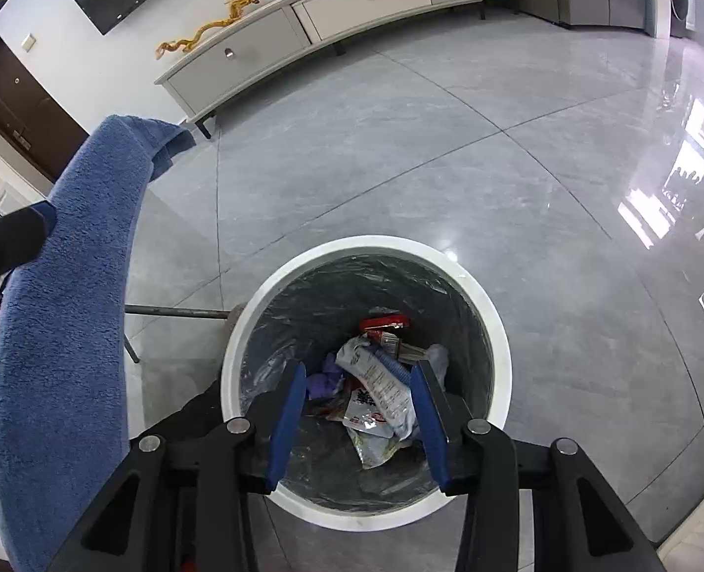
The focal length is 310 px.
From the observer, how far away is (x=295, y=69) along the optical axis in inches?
47.77

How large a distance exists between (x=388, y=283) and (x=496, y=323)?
4.90 inches

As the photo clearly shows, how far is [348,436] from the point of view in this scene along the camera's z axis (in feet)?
1.085

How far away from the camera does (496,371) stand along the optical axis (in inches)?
7.10

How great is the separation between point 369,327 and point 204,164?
3.486ft

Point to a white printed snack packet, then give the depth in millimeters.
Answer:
(381,387), 319 millimeters

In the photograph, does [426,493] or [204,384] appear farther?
[204,384]

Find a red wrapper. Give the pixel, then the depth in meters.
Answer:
[384,323], 0.355 meters

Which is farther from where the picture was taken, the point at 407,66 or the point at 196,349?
the point at 407,66

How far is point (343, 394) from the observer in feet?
1.140

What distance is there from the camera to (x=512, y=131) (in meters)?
0.593

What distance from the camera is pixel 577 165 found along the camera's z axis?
1.619 feet

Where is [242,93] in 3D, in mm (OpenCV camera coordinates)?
(-567, -989, 1268)

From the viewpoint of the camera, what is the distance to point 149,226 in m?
1.010

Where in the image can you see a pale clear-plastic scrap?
(438, 357)

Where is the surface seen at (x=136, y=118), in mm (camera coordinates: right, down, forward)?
(-312, -242, 307)

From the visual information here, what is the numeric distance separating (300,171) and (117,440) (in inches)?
29.48

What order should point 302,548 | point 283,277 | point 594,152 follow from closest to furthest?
point 283,277 < point 302,548 < point 594,152

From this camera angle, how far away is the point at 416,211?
58.1 centimetres

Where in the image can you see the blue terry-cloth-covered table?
[70,300]

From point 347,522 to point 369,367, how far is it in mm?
186

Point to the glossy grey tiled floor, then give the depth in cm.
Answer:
(401, 152), 67.4 cm
